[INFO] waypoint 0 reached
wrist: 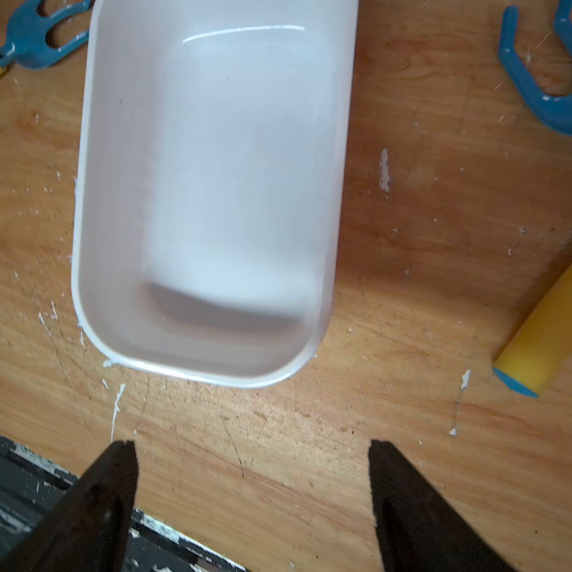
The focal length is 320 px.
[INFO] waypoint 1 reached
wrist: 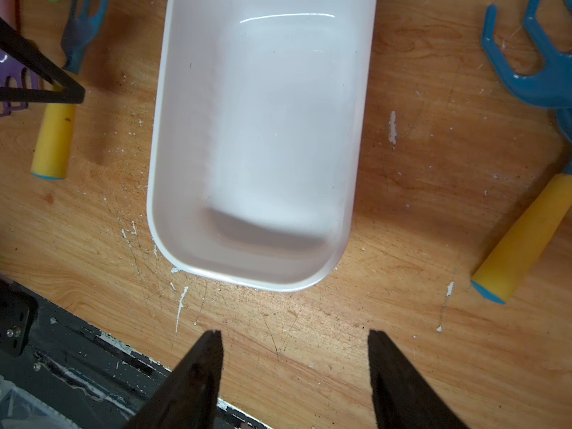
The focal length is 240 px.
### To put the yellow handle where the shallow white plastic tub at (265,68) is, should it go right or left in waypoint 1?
left

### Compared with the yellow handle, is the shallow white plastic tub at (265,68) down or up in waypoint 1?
up

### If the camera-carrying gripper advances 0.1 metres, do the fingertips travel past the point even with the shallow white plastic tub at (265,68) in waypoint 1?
no

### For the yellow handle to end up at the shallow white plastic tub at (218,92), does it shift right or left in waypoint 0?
left

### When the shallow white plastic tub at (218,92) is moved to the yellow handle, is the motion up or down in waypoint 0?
down

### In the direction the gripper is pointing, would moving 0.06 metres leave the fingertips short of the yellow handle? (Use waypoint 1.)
yes

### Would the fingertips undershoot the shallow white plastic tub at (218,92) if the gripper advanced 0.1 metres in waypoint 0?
yes

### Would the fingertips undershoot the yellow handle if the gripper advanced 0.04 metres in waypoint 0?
yes

